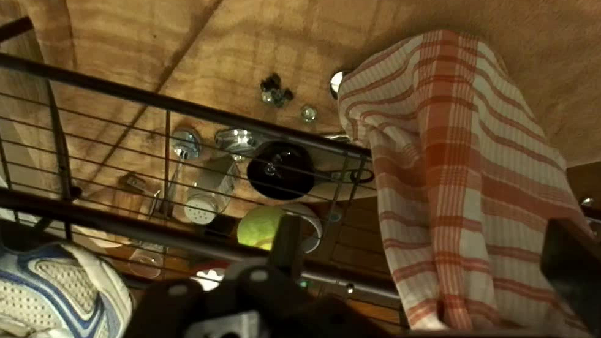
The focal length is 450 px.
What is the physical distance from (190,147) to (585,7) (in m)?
0.51

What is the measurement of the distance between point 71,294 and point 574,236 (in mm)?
286

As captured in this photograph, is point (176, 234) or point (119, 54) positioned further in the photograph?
point (119, 54)

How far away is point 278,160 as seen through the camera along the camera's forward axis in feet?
2.06

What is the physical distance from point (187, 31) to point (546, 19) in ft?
1.35

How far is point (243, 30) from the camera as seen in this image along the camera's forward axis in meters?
0.54

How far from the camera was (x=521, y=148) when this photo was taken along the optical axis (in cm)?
40.4

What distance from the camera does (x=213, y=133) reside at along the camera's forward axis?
24.76 inches

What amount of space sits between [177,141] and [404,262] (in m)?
0.42

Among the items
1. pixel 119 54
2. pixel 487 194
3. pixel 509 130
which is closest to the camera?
pixel 487 194

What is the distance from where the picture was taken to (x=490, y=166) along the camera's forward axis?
0.38 meters

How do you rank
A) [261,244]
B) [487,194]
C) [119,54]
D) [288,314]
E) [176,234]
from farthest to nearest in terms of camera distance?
[119,54], [261,244], [487,194], [176,234], [288,314]

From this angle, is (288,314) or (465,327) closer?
(288,314)

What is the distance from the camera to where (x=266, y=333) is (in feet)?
0.37

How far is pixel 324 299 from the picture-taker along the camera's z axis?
0.317 ft

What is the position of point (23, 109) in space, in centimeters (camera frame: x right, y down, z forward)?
(-37.8, -8.1, 65.2)

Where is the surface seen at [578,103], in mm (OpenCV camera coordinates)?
(340, -81, 530)

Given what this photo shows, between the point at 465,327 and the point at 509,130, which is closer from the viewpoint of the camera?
the point at 465,327

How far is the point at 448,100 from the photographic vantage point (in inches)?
15.49

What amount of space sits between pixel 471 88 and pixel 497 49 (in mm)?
143

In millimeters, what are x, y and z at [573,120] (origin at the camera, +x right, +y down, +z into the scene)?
(344, -61, 543)

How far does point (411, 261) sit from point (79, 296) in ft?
0.72

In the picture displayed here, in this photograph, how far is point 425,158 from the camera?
37.1cm
